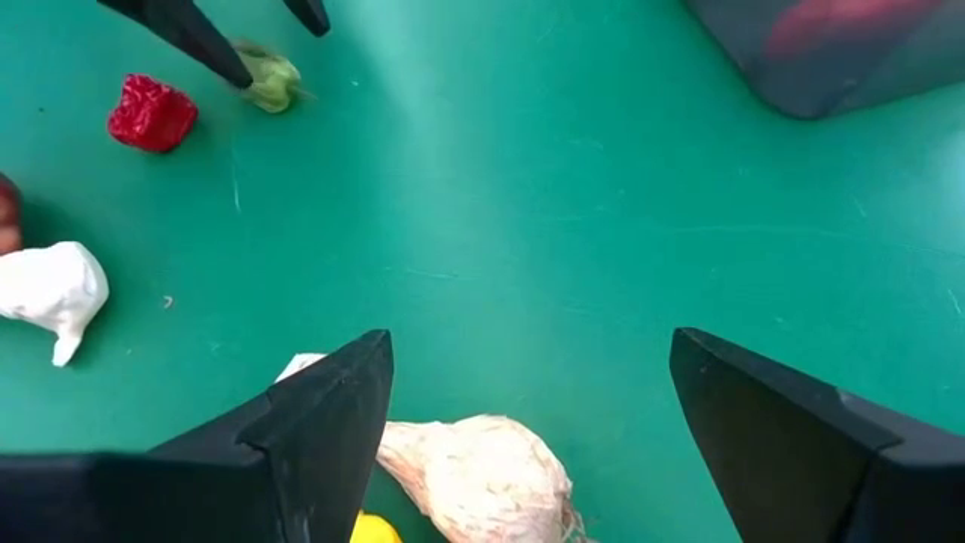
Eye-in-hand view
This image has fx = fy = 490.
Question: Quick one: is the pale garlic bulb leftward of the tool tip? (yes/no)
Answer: yes

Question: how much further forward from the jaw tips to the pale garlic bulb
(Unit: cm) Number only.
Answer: 1.2

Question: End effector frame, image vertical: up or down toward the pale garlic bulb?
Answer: down

